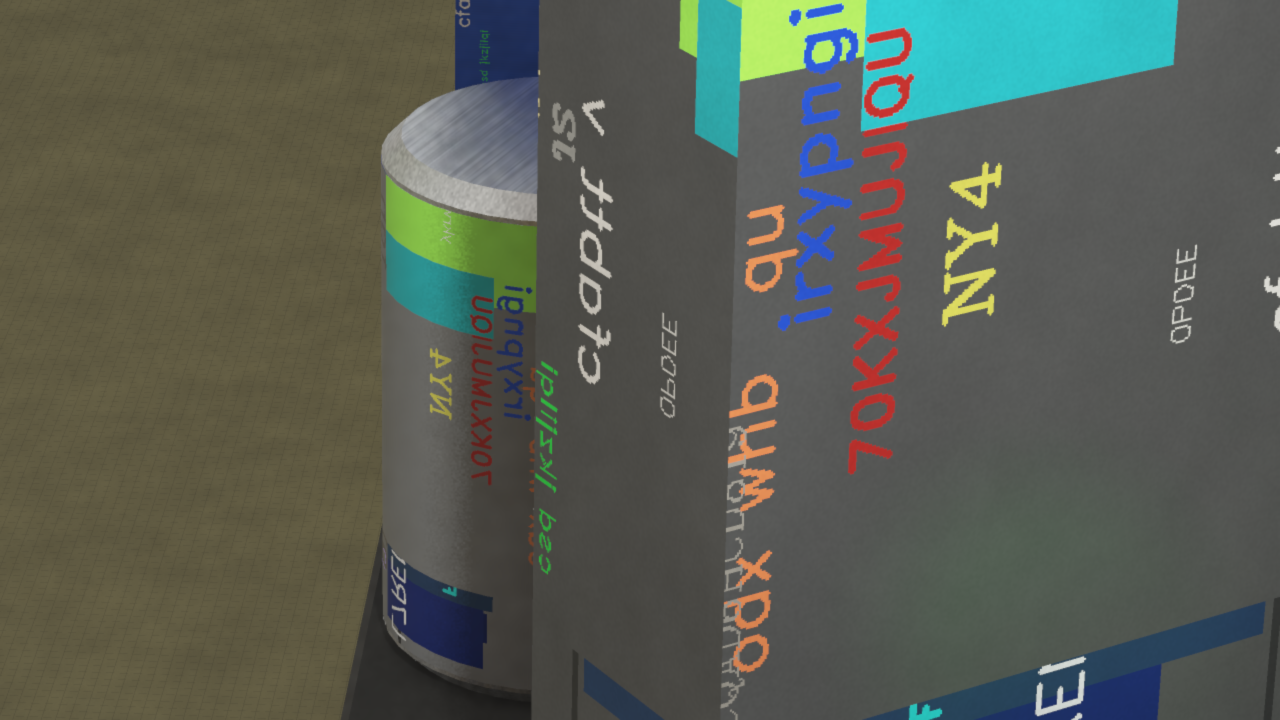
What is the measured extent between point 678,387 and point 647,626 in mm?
45

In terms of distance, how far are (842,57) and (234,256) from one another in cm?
265.7

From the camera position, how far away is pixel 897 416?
2.270 feet

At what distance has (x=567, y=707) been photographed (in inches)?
29.03

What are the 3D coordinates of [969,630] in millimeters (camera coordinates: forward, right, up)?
(717, 54, -44)

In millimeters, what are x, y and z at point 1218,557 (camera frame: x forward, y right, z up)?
(743, 97, -33)

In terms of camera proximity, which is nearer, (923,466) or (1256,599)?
(923,466)

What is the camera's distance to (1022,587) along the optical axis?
0.72 meters

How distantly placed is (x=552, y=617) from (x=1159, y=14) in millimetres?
143

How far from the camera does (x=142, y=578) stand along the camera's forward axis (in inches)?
110.50

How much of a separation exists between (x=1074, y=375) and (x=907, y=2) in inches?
3.09

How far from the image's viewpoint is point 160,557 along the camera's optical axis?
111.60 inches

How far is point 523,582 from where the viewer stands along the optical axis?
0.87 meters

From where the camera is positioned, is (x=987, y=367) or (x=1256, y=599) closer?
(x=987, y=367)

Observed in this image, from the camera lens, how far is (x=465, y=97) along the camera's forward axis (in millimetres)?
891

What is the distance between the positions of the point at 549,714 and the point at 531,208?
0.13 metres

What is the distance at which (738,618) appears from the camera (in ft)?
2.26

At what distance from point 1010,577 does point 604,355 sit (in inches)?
3.02

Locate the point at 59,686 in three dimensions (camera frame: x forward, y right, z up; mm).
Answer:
(2672, -351, -198)

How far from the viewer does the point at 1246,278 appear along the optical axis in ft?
2.37
